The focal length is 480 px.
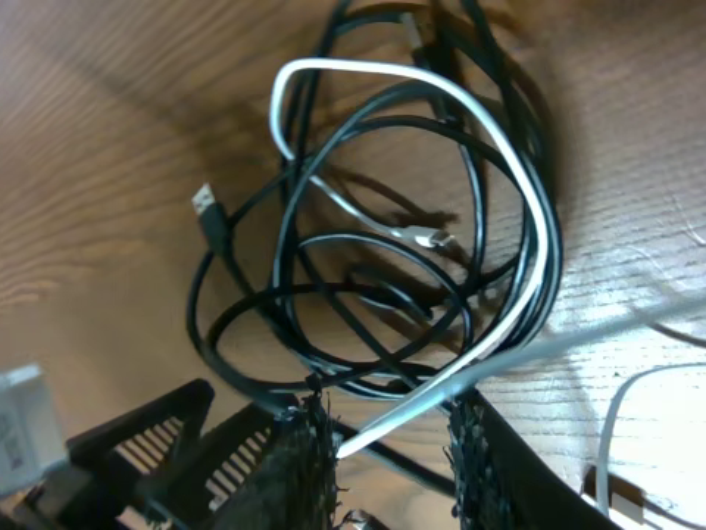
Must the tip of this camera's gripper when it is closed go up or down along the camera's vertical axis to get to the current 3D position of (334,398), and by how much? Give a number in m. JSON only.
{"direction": "down", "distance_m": 0.045}

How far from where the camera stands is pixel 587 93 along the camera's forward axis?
0.526 ft

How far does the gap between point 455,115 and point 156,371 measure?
1.095 feet

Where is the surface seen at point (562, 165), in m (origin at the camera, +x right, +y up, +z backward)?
(0.078, 0.037, -0.173)

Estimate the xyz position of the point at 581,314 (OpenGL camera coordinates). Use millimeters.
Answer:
(93, -20, -188)

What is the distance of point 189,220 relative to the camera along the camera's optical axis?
0.310 meters

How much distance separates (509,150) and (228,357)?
0.245m

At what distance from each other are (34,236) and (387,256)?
376mm

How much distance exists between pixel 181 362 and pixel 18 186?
0.223 meters

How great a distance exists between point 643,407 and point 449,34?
0.545ft

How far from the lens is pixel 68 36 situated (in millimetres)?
313

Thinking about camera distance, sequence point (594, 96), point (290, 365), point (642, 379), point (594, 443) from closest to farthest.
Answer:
1. point (594, 96)
2. point (642, 379)
3. point (594, 443)
4. point (290, 365)

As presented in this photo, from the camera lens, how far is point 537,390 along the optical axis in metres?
0.211

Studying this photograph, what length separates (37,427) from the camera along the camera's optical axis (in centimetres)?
18.5

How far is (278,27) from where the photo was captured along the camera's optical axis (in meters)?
0.221

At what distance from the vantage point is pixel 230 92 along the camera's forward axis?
252 millimetres

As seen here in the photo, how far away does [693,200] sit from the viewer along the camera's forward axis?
0.504 ft

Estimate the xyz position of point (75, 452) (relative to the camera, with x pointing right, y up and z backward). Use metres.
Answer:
(-0.133, -0.090, -0.234)

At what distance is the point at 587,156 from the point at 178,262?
0.265 m

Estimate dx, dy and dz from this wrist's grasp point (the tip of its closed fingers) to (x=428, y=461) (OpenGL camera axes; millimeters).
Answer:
(38, -76, -171)

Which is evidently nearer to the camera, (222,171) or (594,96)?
(594,96)

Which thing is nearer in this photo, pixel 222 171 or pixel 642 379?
pixel 642 379

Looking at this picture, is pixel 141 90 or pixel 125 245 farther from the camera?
pixel 125 245

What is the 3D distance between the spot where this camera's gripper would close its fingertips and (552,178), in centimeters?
12.8

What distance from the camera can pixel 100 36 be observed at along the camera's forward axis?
0.295m

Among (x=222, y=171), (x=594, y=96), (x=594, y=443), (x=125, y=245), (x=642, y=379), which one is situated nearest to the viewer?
(x=594, y=96)

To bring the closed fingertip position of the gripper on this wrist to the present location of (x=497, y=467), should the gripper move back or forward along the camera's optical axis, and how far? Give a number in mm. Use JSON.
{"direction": "back", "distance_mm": 24}
